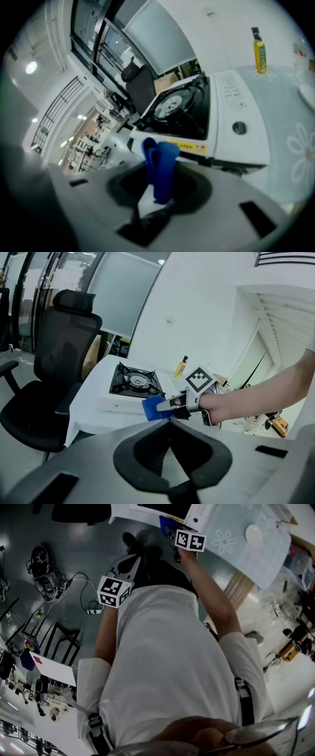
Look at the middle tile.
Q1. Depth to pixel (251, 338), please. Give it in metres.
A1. 1.532 metres

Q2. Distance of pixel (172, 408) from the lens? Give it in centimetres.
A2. 25.6 centimetres

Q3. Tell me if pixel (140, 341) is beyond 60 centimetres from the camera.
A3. yes

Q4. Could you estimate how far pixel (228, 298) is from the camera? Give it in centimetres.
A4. 103.6 centimetres

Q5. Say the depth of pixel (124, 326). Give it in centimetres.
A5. 137.6 centimetres

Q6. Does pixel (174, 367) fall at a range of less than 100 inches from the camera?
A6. yes

